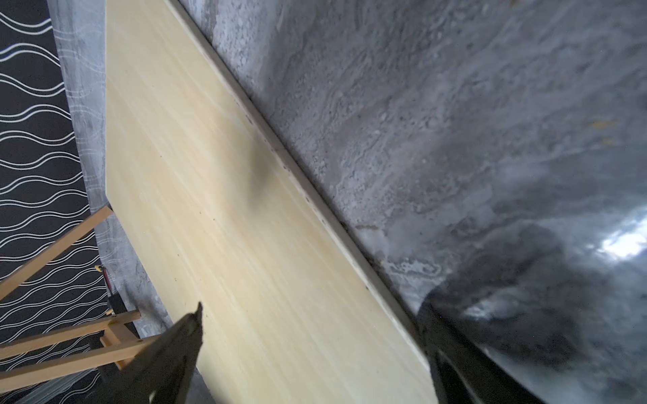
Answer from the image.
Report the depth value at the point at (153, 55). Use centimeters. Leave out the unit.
15.2
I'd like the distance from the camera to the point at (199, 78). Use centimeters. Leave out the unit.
13.1
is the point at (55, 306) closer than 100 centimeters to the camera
Yes
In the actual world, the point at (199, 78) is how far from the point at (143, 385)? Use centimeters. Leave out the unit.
13.3
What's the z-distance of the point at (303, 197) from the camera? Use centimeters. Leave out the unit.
11.0
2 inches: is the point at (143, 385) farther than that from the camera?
Yes
